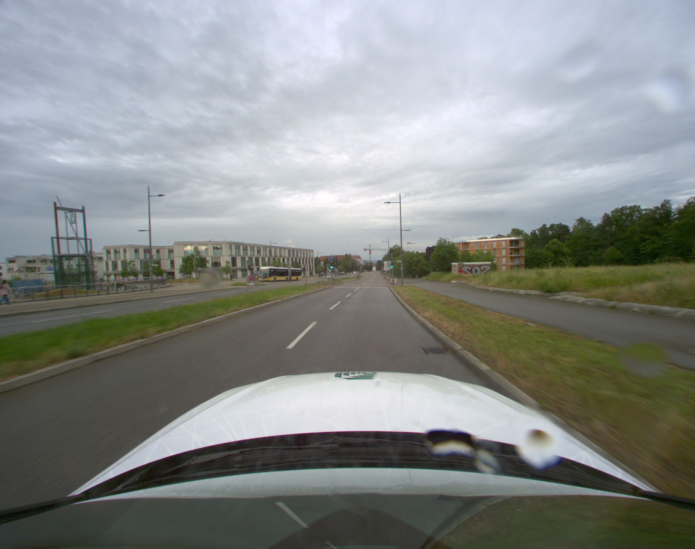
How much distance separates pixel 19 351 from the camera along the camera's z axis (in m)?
4.65

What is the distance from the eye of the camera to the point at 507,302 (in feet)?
35.2

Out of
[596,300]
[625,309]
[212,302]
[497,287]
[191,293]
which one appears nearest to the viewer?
[625,309]

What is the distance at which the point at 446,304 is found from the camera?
1102cm

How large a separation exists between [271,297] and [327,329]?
8.45 meters

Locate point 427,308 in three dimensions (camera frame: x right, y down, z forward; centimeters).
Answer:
(282, 134, 977)

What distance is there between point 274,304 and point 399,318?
22.8 ft

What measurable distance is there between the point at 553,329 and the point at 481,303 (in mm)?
5040

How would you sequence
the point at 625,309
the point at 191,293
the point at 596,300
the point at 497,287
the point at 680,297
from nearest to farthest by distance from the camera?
1. the point at 680,297
2. the point at 625,309
3. the point at 596,300
4. the point at 497,287
5. the point at 191,293

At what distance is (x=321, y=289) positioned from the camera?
23868 mm

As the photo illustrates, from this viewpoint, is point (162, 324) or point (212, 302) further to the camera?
point (212, 302)

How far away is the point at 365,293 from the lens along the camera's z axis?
1919 centimetres

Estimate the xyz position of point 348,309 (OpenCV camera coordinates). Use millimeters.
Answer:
(-172, 1513, 10929)

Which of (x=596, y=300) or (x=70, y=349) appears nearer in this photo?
(x=70, y=349)

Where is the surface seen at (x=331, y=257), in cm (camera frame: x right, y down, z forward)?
(-284, -209, 3550)

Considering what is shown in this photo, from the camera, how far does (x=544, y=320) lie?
673cm

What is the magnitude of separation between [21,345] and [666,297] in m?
14.6

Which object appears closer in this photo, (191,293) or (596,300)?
(596,300)

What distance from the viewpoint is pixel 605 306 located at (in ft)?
27.8

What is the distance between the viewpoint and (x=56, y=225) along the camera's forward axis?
33869 millimetres

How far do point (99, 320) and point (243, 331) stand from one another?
419 cm

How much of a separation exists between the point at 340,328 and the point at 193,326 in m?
4.17

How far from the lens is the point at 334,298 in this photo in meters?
15.7
